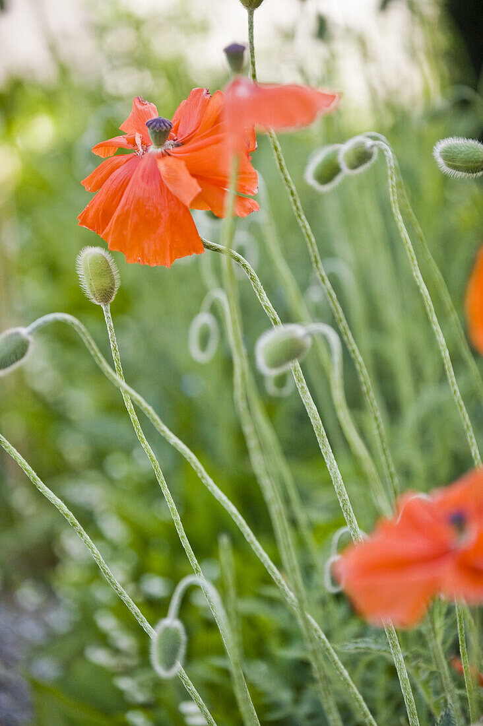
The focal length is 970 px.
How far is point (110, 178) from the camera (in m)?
0.39
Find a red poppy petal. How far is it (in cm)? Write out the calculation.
Location: (398, 565)
Edges: (361, 612), (437, 513)
Size in pixels = sqrt((437 - 361)^2 + (612 - 513)^2) = 125 px
Physical size: about 3.6 cm
Distance = focal length * physical size / size in pixels = 970 * 3.6 / 125 = 27.9 cm
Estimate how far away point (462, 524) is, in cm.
28.6
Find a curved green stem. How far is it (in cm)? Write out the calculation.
Location: (427, 302)
Edges: (377, 140), (478, 465)
Size in pixels = sqrt((478 - 377)^2 + (465 - 140)^2) = 340 px
Physical size: about 13.0 cm
Distance = focal length * physical size / size in pixels = 970 * 13.0 / 340 = 37.1 cm
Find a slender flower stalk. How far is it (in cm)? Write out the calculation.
Location: (328, 290)
Edges: (249, 14), (397, 489)
Size in pixels = sqrt((397 - 249)^2 + (489 - 14)^2) = 498 px
Physical size: about 19.5 cm
Distance = focal length * physical size / size in pixels = 970 * 19.5 / 498 = 38.0 cm
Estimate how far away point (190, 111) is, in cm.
39.5
